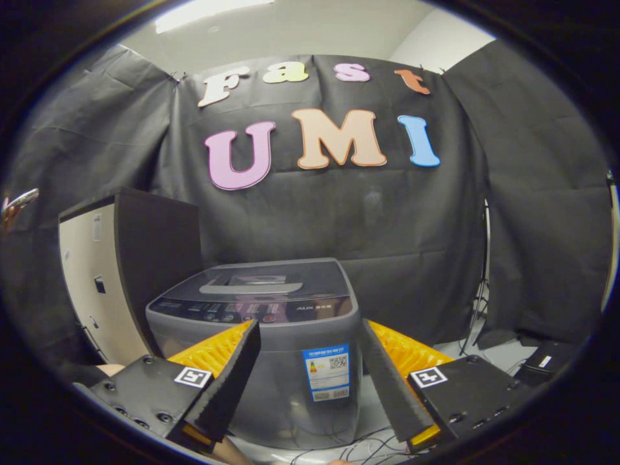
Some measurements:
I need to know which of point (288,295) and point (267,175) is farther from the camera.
Point (267,175).
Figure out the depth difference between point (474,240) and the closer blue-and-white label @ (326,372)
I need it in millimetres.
458 millimetres.
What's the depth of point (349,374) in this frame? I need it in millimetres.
287 millimetres.
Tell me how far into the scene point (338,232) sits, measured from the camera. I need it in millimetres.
714 millimetres.
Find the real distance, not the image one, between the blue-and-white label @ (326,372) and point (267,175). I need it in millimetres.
686 millimetres.
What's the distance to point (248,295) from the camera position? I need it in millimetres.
356 millimetres.
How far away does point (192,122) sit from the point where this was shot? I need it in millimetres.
751 millimetres.
